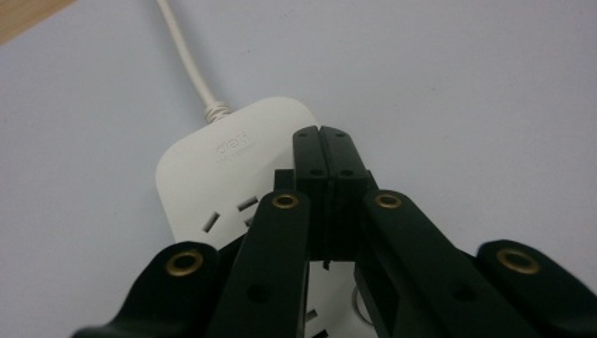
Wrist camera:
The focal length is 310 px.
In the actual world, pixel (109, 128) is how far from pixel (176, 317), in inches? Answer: 6 inches
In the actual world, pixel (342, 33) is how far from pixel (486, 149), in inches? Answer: 4 inches
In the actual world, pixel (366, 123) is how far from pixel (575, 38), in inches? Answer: 5 inches
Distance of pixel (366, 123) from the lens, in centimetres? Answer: 15 centimetres
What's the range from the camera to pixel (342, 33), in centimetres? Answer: 18 centimetres
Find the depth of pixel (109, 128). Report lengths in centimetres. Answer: 17 centimetres
